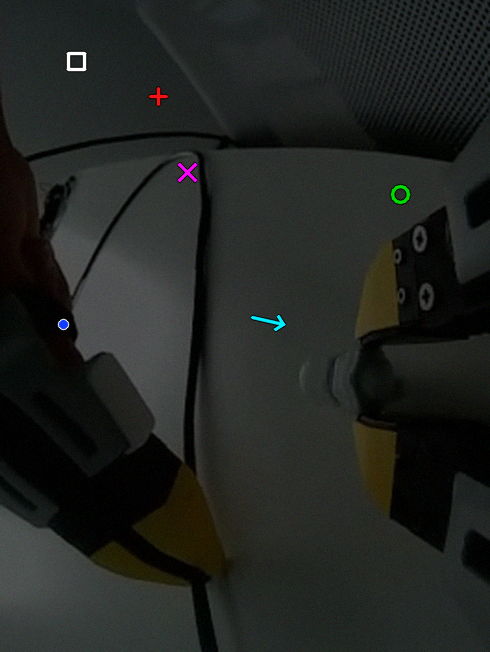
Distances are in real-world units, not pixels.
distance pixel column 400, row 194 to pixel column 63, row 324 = 16cm
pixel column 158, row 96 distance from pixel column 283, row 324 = 242cm
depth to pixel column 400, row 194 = 17cm
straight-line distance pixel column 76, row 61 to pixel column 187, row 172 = 211cm
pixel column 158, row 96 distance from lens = 208cm
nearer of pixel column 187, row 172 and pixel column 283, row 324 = pixel column 283, row 324
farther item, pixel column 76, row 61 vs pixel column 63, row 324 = pixel column 76, row 61
